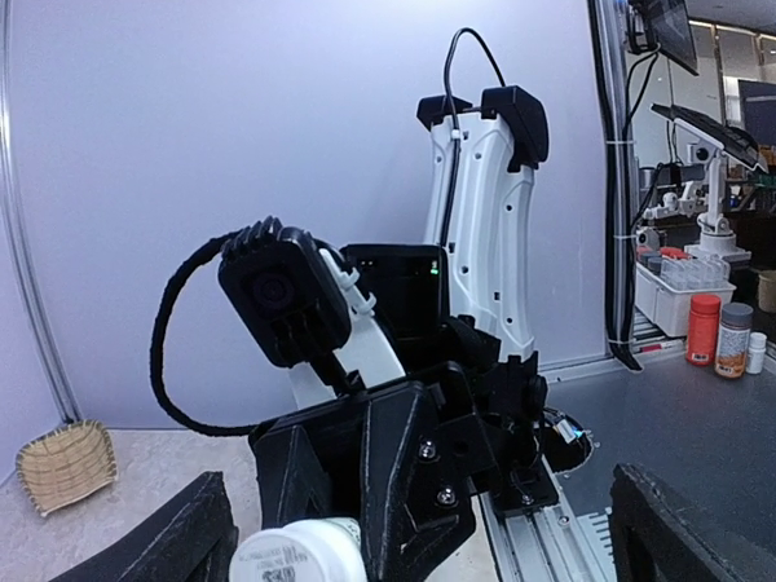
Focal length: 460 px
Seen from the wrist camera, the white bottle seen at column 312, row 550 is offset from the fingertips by 2.4 centimeters left.
